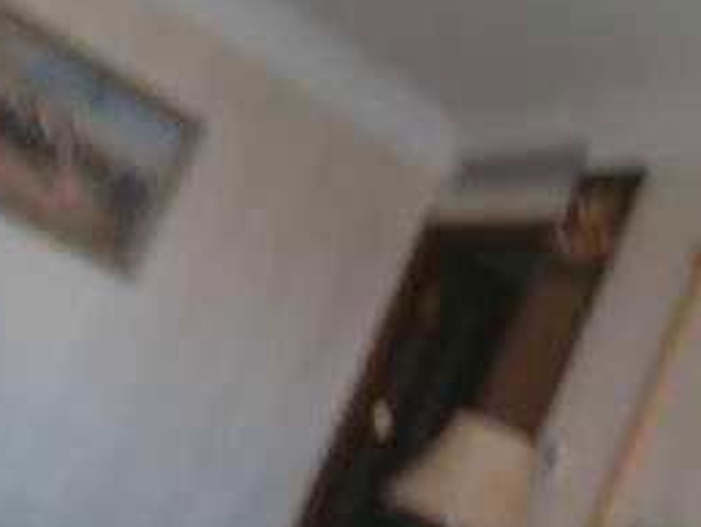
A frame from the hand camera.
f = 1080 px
Q1. What's the camera depth reading for point x=552, y=118 in feet?
A1. 12.7

Q2. distance camera point x=139, y=359
Give it in feet.
A2. 12.5

Q3. When you look at this photo, can you tell me which of the two, point x=134, y=495 or point x=667, y=180, is positioned farther away from the camera that took it?
A3. point x=134, y=495

Q4. What's the depth to point x=305, y=169 in feet?
A4. 13.5

Q5. Please give distance of point x=305, y=169 from point x=302, y=302. Give it in feet.
A5. 1.6

Q6. How far from the camera would you say point x=302, y=302 is in feet?
A6. 13.5

Q7. So is point x=294, y=224 further from the camera than 10 ft, would you say?
A7. Yes

Q8. So how far is point x=667, y=180 from point x=552, y=118 in feet?
A8. 2.3

